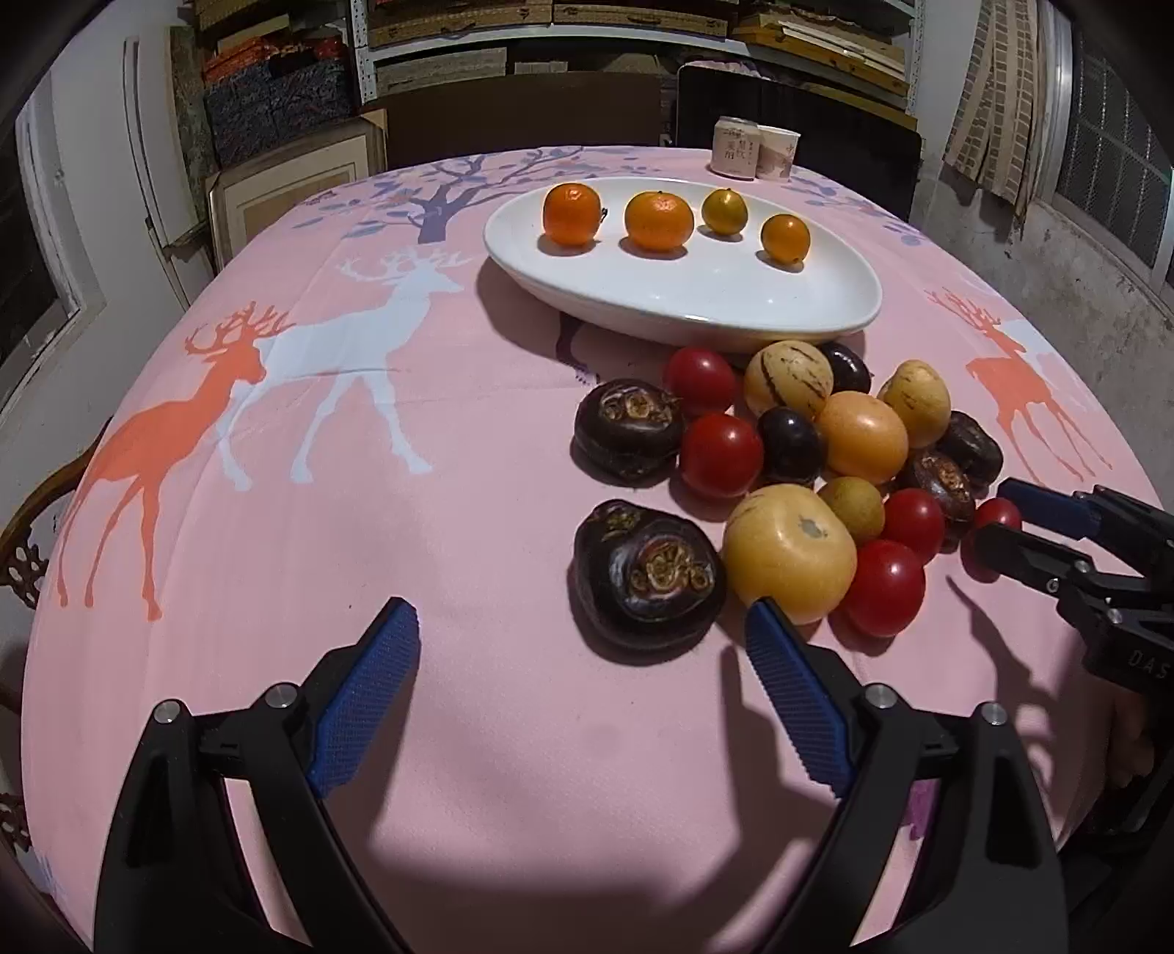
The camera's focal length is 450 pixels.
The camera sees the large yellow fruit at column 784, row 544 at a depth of 11.4 cm.
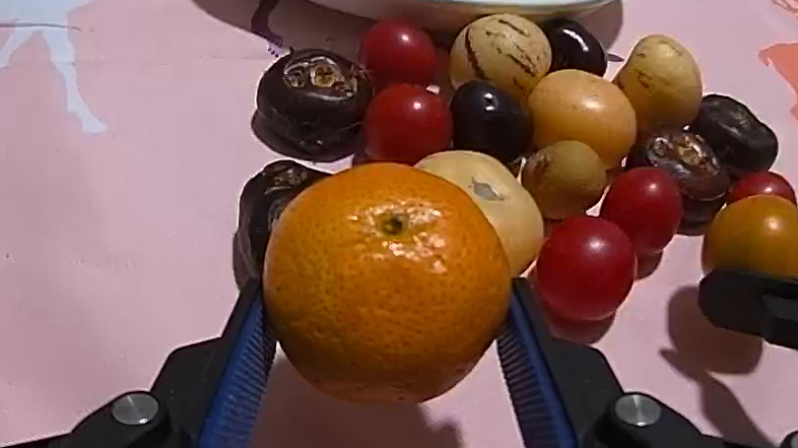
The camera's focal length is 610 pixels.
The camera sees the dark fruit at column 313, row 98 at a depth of 20.4 cm.
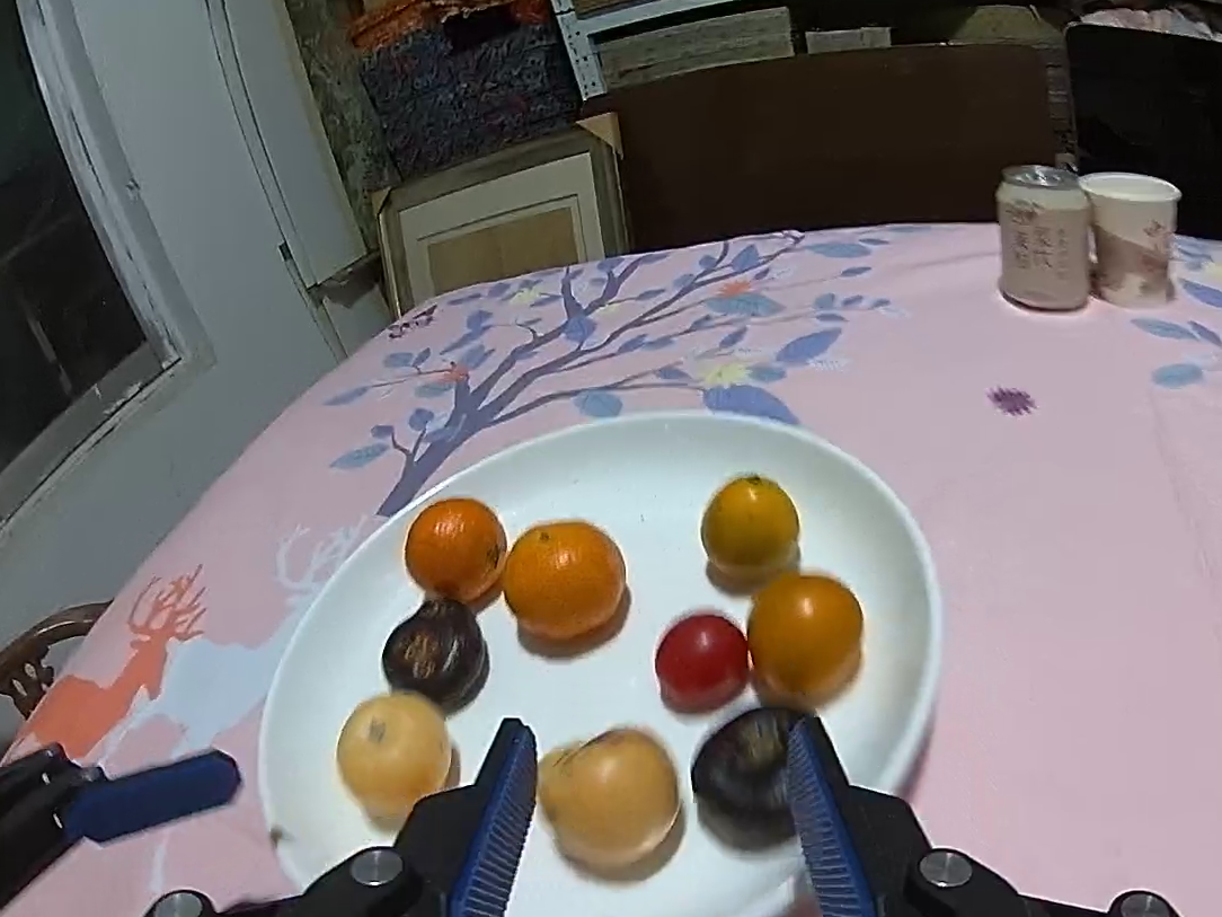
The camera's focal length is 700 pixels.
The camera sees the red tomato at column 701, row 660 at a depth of 22.1 cm.
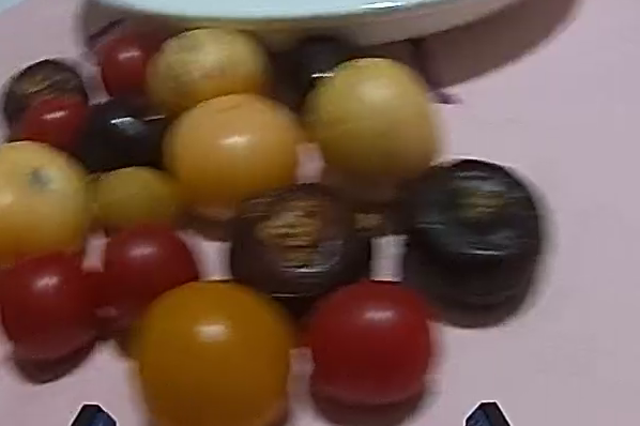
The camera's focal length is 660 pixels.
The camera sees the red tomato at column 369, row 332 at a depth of 14.4 cm.
